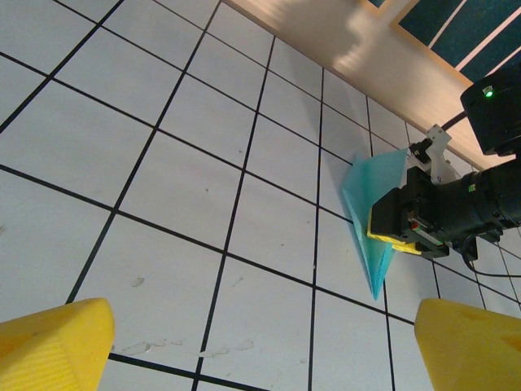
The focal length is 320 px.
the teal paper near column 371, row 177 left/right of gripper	right
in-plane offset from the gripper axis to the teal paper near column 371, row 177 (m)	right by 0.150, then down by 0.098
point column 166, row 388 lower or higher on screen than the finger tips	lower
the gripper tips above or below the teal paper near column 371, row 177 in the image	below
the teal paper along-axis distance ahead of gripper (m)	0.338
